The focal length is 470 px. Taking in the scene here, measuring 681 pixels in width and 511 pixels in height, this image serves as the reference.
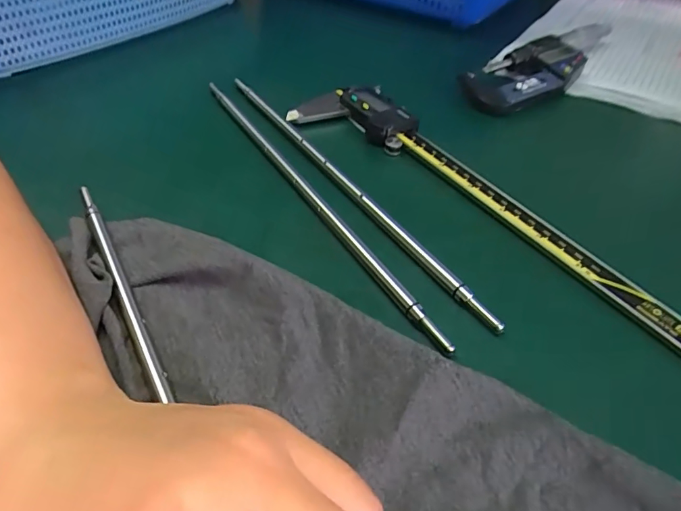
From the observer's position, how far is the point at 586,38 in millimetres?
414

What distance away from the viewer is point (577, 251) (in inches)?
9.47

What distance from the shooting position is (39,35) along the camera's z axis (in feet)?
1.188

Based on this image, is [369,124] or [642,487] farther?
[369,124]

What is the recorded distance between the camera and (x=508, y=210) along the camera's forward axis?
0.867ft

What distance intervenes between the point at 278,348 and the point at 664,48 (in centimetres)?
45.3

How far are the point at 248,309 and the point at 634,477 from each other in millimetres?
158

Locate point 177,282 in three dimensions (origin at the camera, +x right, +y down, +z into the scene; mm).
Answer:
(-77, 13, 223)

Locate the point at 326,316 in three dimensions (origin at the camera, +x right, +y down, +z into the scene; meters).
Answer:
(-0.006, 0.027, 0.207)

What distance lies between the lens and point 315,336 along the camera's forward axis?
20.2 cm

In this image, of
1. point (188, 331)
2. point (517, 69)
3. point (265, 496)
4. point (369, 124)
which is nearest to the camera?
point (265, 496)

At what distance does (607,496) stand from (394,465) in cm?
7.2

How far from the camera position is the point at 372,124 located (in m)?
0.315

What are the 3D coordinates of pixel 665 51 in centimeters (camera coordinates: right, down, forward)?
(29.1, -18.3, 42.4)

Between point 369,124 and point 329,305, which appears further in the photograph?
point 369,124

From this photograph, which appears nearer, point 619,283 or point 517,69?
point 619,283

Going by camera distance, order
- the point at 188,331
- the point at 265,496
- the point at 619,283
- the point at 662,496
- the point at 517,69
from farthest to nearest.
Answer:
the point at 517,69, the point at 619,283, the point at 188,331, the point at 662,496, the point at 265,496

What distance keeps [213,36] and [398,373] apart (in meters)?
0.435

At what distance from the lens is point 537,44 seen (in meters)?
0.386

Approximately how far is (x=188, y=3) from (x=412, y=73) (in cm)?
27.2

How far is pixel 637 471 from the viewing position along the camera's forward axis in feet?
0.523

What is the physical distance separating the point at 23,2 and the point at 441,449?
0.402m

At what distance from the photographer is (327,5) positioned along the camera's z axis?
1.701 feet
